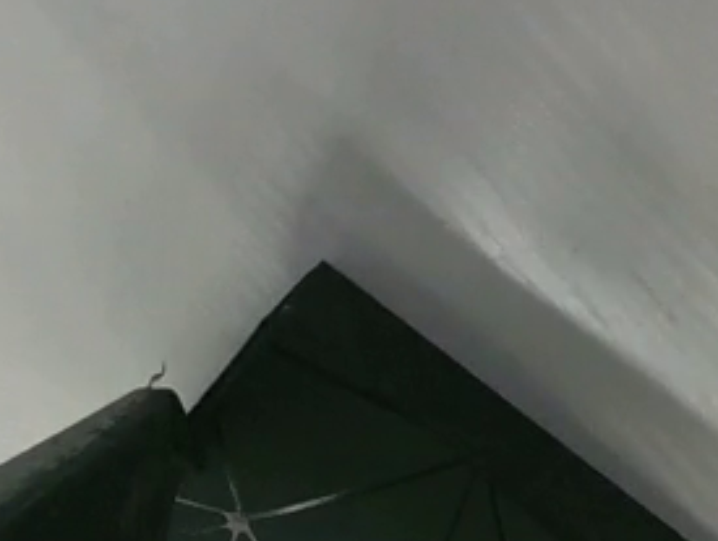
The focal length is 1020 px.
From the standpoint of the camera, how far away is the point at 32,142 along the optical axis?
7.26 inches

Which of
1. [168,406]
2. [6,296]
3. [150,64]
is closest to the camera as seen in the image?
[168,406]

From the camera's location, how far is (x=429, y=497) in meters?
0.162

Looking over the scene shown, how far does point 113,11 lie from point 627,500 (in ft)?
0.393

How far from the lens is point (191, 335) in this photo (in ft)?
0.625

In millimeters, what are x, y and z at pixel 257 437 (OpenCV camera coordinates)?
(-16, 27, 166)

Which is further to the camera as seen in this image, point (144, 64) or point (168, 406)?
point (144, 64)

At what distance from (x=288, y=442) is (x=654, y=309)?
2.49 inches

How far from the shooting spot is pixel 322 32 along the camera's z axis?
0.532ft

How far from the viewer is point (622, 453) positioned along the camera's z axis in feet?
0.573

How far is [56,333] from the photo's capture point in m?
0.199

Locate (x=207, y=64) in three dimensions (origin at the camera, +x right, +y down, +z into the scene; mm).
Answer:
(-24, -33, 170)

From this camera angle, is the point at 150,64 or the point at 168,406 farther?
the point at 150,64

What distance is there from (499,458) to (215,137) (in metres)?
0.071

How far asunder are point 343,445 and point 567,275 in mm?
46

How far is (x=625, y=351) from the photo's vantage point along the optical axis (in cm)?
16.8

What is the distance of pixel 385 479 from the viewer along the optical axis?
16.3cm

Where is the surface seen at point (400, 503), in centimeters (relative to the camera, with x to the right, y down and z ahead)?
(0.7, 3.7, 16.3)

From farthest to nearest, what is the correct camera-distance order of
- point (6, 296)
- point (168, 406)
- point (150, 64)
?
point (6, 296), point (150, 64), point (168, 406)

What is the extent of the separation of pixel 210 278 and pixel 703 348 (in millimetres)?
86

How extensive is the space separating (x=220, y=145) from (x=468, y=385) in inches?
2.28

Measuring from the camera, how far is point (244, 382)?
6.48 inches
